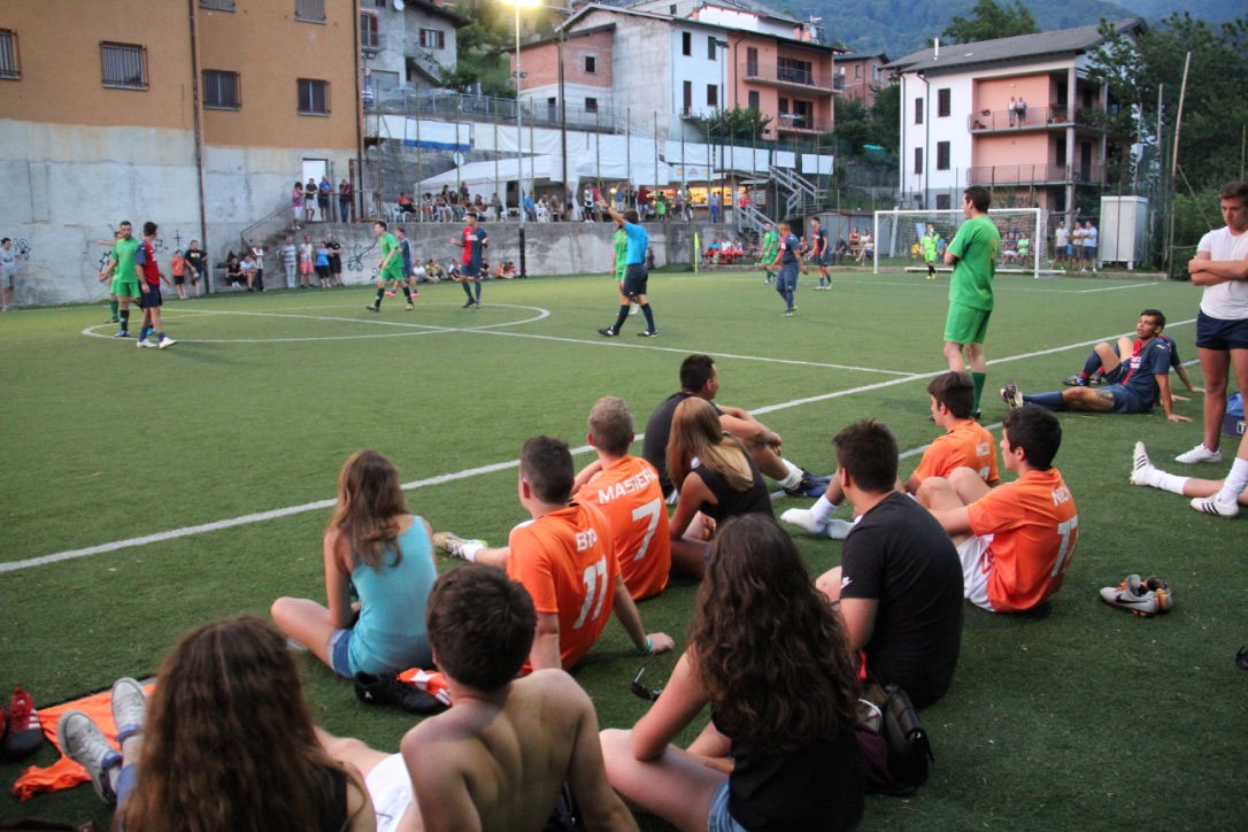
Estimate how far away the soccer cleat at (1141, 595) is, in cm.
527.7
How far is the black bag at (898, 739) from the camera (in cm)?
360.4
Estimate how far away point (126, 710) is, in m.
3.66
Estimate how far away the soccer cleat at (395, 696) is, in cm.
428.1
